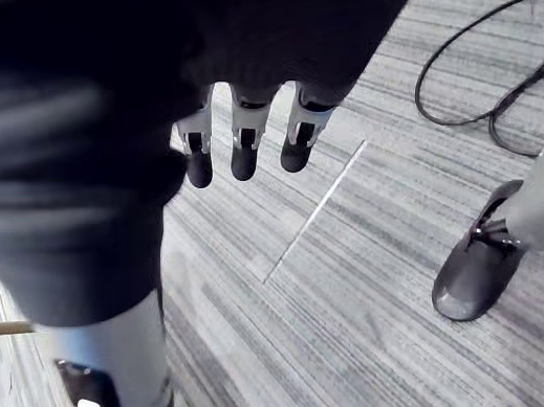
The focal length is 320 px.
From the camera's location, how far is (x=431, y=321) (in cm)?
44.9

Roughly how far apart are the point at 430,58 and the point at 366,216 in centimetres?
26.4

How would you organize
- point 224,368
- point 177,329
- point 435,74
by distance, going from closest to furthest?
point 435,74
point 224,368
point 177,329

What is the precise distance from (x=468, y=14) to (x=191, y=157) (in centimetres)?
55.4

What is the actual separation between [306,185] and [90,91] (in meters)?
0.559

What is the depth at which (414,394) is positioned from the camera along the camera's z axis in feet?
1.438

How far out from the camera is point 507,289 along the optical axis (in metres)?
0.417

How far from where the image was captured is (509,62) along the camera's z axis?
475 millimetres

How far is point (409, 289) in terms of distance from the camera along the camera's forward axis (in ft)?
1.550

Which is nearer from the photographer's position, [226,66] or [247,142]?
[226,66]

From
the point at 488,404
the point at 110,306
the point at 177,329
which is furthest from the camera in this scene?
the point at 177,329

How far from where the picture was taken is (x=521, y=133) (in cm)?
45.0

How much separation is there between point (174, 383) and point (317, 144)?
598mm

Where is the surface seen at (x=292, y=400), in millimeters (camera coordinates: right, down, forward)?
(35, 335, 523)

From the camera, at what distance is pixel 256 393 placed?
1.839 ft

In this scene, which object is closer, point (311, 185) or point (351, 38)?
point (351, 38)

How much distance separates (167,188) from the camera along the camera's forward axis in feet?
0.195

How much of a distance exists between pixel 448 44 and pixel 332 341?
19.50 inches

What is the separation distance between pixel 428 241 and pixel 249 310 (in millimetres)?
333

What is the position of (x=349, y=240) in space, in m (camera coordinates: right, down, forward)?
(0.126, 0.062, 0.532)

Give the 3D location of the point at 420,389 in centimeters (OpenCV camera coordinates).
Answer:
(20.1, 25.5, 43.6)

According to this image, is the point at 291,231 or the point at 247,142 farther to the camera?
the point at 291,231

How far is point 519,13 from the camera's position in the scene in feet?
1.577
